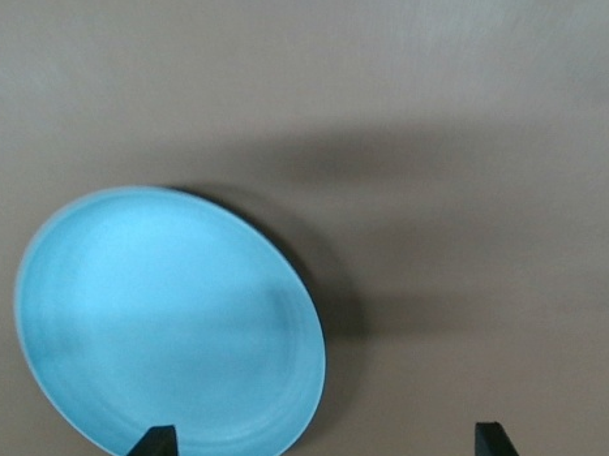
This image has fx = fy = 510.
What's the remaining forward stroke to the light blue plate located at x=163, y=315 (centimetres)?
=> 16.8 centimetres
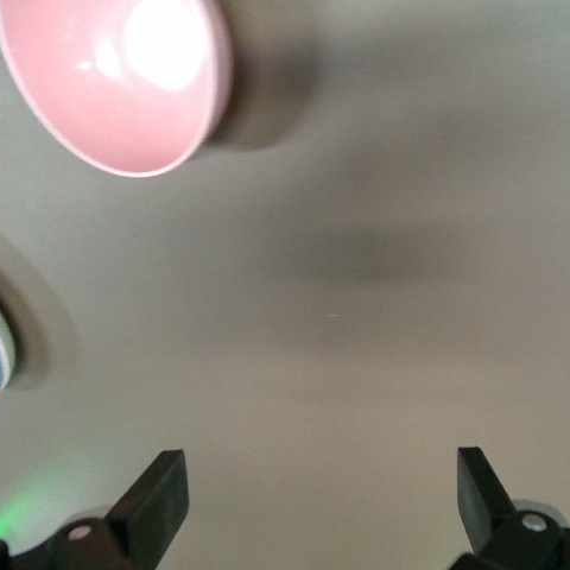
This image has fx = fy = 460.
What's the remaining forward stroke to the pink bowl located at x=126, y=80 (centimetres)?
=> 15.6 centimetres
